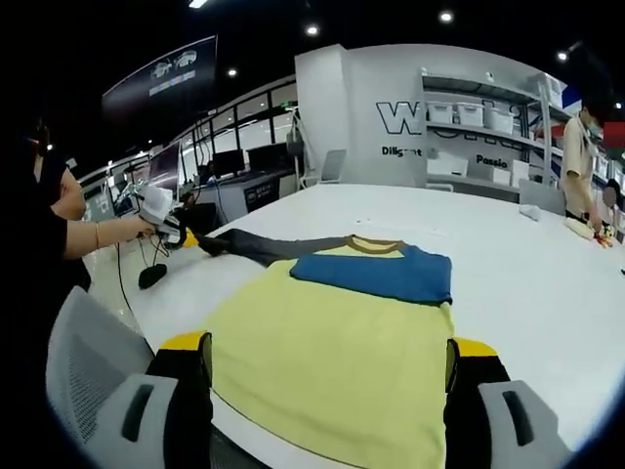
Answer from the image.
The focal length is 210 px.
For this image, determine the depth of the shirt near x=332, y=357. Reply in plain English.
Around 21.9 centimeters.
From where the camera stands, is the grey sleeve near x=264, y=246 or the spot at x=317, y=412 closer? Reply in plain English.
The spot at x=317, y=412 is nearer the lens.
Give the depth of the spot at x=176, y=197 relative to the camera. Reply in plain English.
Maybe 57.6 centimeters.
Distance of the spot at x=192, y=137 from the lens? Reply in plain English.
Looks like 419.2 centimeters.
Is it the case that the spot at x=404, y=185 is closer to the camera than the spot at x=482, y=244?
no
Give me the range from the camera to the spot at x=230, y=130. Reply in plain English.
Its depth is about 371.2 centimeters.
